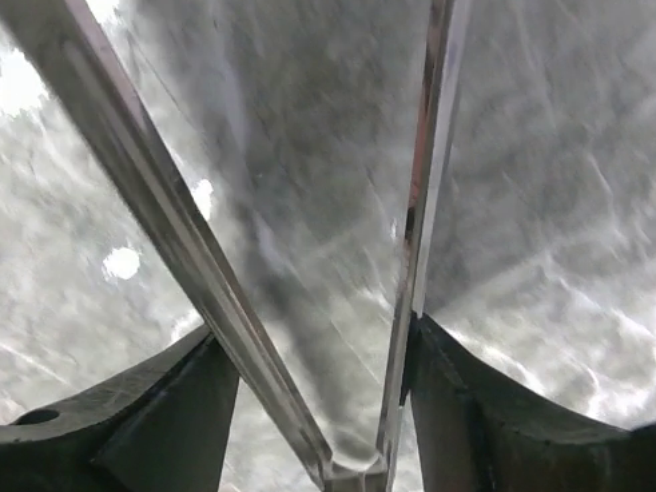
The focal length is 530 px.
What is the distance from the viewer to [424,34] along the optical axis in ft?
0.318

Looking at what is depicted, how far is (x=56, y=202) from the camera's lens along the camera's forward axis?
12.5 centimetres

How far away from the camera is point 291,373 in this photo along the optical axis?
0.171m

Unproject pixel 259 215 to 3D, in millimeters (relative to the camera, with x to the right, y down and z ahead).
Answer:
(-16, -7, 127)

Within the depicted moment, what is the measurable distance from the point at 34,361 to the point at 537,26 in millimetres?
170

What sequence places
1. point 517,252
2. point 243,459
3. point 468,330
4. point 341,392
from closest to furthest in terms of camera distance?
1. point 517,252
2. point 468,330
3. point 341,392
4. point 243,459

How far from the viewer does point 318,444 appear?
0.197 m

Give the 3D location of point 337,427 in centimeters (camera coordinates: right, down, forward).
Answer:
(0.3, 6.7, 19.3)

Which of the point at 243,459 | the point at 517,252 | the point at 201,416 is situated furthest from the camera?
the point at 243,459

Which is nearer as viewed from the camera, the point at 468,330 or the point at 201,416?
the point at 201,416

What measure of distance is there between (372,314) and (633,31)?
9.2 centimetres

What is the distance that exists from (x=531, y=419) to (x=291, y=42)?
76 mm

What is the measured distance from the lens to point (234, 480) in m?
0.226

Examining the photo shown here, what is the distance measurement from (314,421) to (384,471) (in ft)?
0.145

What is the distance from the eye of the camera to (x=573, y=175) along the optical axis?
0.382 feet

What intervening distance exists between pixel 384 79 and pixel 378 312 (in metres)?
0.069

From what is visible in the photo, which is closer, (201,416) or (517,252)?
(201,416)

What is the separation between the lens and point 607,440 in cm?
4.0

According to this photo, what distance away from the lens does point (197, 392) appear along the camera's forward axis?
0.343ft

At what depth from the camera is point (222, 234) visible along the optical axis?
0.131m

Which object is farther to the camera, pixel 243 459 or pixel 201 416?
pixel 243 459

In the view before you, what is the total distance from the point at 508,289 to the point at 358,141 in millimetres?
62

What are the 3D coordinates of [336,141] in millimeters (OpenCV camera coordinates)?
(2, -22, 112)
